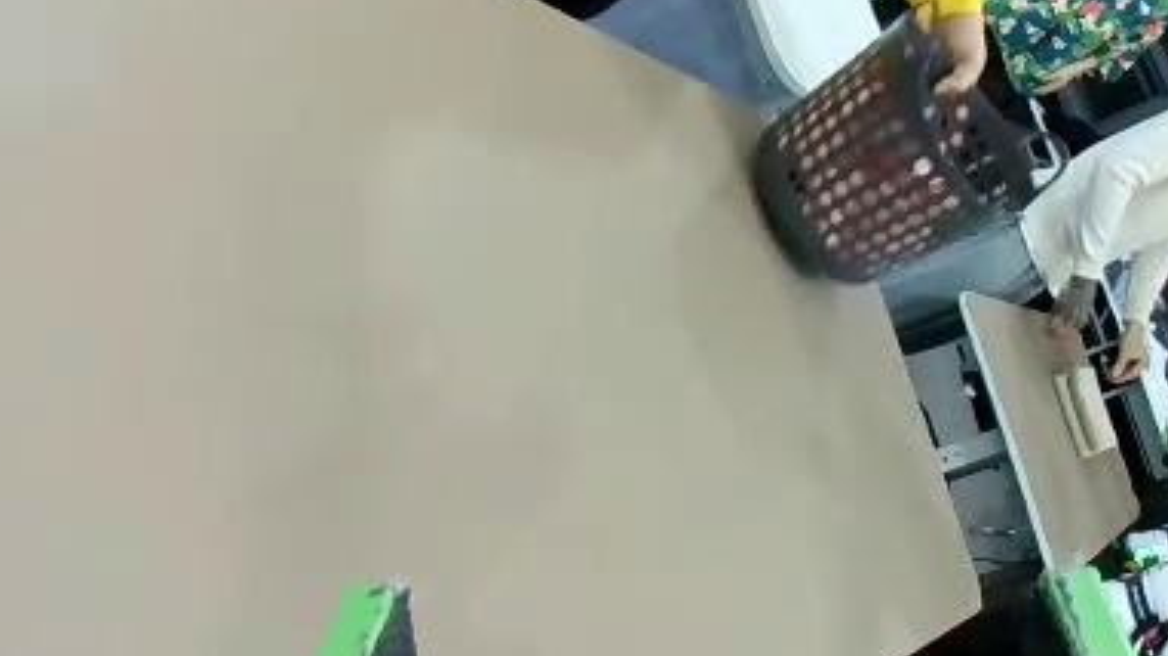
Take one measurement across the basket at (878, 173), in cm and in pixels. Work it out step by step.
Actual size ~ 19.2 cm
Edges: (821, 88), (943, 245)
Apparent size = sqrt((943 - 821)**2 + (245 - 88)**2) = 199 px
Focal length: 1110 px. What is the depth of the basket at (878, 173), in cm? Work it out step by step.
Distance from the camera = focal length * actual size / apparent size = 1110 * 19.2 / 199 = 107.1 cm
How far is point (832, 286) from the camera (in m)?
1.174
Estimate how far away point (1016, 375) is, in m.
2.136
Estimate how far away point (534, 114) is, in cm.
79.2
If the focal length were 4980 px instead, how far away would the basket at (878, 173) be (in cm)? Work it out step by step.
Distance from the camera = focal length * actual size / apparent size = 4980 * 19.2 / 199 = 480.5 cm
